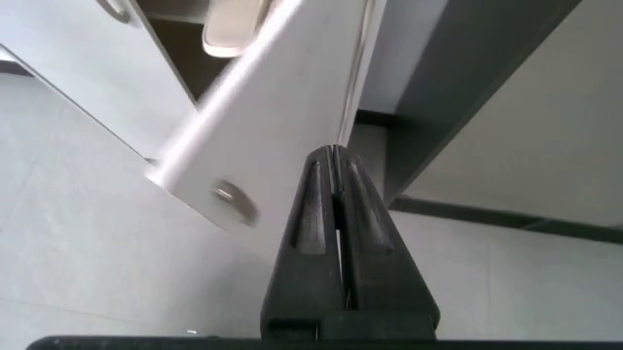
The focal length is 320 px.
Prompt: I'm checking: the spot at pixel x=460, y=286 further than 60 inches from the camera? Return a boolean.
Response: False

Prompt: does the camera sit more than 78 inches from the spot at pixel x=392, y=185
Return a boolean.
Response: False

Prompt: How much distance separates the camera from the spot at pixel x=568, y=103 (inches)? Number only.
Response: 16.7

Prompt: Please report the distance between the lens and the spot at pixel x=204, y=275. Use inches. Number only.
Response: 39.5

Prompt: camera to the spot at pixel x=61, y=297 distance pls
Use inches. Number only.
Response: 39.0

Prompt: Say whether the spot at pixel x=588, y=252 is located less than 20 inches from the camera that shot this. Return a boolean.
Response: False

